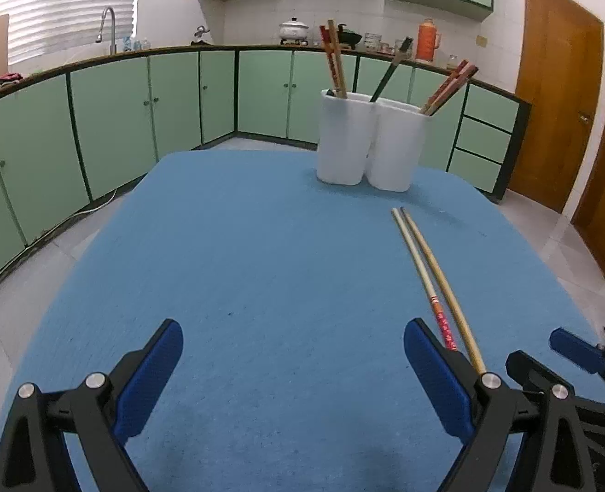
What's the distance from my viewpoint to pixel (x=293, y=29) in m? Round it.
1.7

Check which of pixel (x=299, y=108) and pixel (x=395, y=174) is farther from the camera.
pixel (x=299, y=108)

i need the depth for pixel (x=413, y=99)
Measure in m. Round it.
1.6

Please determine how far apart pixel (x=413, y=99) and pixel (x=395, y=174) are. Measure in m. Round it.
1.6

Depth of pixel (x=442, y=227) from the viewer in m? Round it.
0.3

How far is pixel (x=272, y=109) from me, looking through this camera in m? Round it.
2.0

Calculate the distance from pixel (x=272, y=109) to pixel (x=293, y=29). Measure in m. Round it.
0.7

